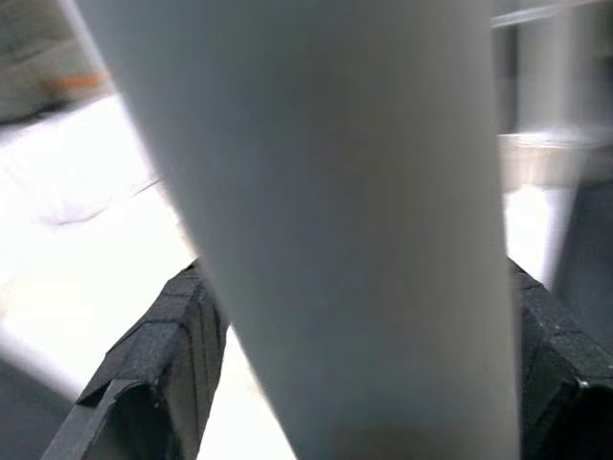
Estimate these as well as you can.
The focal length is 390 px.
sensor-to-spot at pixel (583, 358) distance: 0.06 m.
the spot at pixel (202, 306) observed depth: 0.07 m.
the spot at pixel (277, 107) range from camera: 0.05 m.
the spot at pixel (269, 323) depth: 0.06 m.
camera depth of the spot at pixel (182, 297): 0.07 m.
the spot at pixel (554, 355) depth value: 0.06 m.
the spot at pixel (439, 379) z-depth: 0.06 m.
